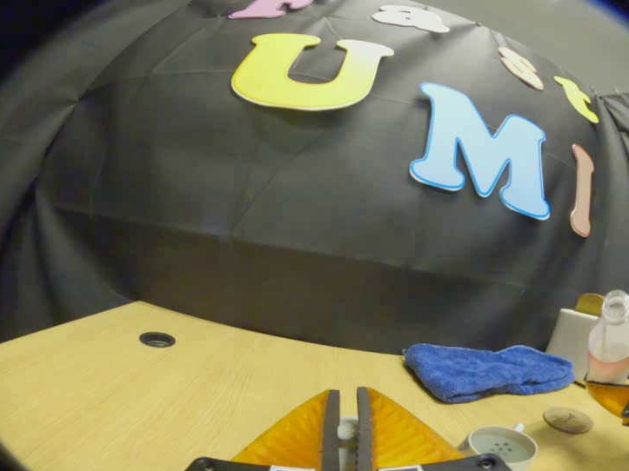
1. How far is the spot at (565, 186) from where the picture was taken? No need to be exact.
about 0.52 m
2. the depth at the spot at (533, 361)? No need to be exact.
about 0.38 m
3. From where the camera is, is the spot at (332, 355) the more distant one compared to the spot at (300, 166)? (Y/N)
N
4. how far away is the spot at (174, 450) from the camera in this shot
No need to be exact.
about 0.14 m
